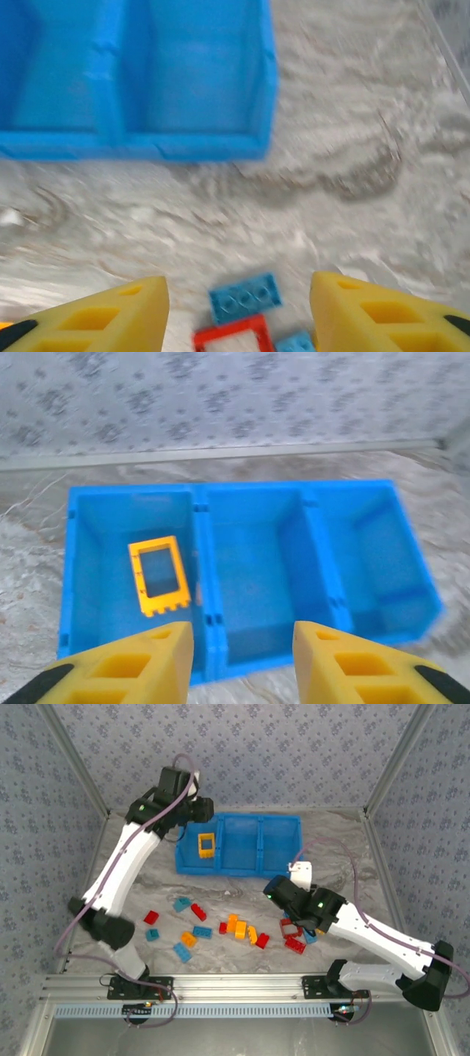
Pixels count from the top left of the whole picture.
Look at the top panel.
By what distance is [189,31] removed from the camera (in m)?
0.412

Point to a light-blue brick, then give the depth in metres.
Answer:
[245,297], 0.265 metres

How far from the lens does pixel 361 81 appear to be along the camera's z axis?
1.348ft

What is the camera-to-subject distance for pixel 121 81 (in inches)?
10.39

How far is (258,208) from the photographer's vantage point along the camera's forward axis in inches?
12.69

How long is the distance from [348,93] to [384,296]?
37.7cm

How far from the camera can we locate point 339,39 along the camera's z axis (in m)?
0.441

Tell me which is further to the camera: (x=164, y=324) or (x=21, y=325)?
(x=164, y=324)

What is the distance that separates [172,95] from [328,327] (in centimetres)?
34.1

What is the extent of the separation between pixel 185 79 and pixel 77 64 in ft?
0.460

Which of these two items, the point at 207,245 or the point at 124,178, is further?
the point at 124,178

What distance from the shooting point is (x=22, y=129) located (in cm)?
33.3

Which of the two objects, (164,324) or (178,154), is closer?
(164,324)

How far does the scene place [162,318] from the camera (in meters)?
0.088

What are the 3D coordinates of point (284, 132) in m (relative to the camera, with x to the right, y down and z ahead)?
(0.063, -0.055, 0.365)

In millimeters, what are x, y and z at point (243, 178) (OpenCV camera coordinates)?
(9, 3, 335)

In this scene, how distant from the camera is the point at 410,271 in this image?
0.308 metres

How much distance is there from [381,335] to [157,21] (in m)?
0.444
